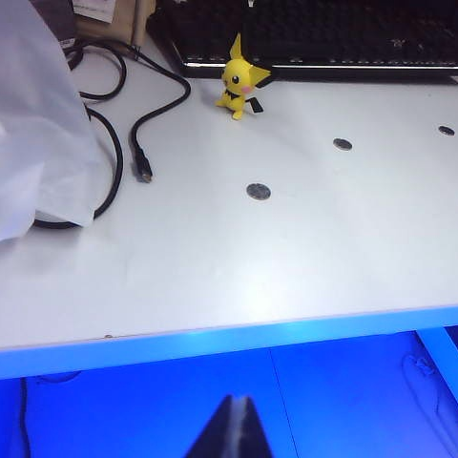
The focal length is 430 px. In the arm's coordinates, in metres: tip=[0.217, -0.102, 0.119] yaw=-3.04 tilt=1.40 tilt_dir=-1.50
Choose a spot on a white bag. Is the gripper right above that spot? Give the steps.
White bag: at (35, 157)
Going straight down, the gripper lands: below the image
Gap right in the image: about -0.123 m
Gap up in the image: about 0.168 m
Image right, in the arm's axes = (cos(yaw), sin(yaw)) = (cos(-3.04), sin(-3.04)) = (-0.995, -0.101)
Image up, in the arm's axes = (-sin(yaw), cos(yaw)) = (0.101, -0.995)
Move = gap right * image right + gap up * image up = -0.123 * (-0.995, -0.101) + 0.168 * (0.101, -0.995) = (0.139, -0.155) m
New position = tip + move = (0.217, -0.102) + (0.139, -0.155) = (0.356, -0.257) m
Length of the move = sqrt(0.139^2 + (-0.155)^2) = 0.208 m
Lined up (within 0.02 m)? 0.208 >= 0.02, so no
